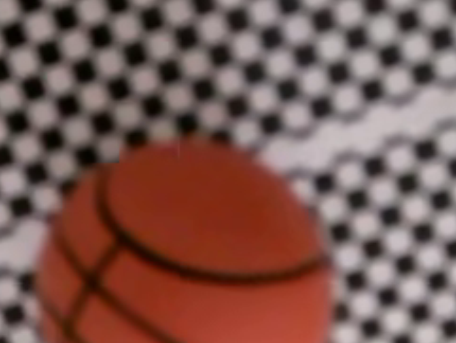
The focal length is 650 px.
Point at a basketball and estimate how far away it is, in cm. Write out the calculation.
Pixel: (186, 290)
Edges: (36, 289), (330, 289)
Size in pixels = 330 - 36 = 294 px
Actual size ~ 5.3 cm
Depth = focal length * actual size / size in pixels = 650 * 5.3 / 294 = 11.7 cm
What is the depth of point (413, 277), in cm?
17.3
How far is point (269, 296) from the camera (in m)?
0.111
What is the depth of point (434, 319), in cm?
17.4
